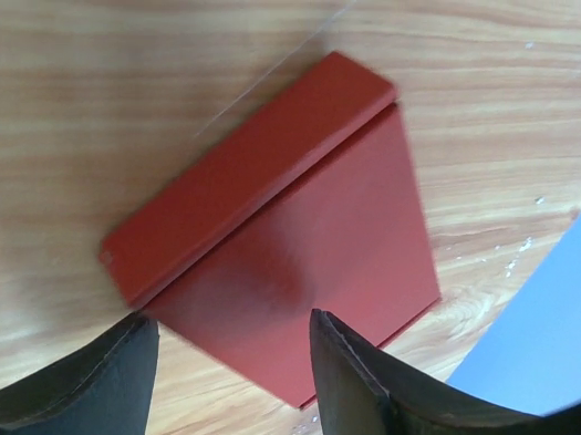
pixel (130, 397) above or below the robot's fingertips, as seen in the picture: below
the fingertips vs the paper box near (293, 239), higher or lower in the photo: lower
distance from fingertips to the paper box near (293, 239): 3.8 cm
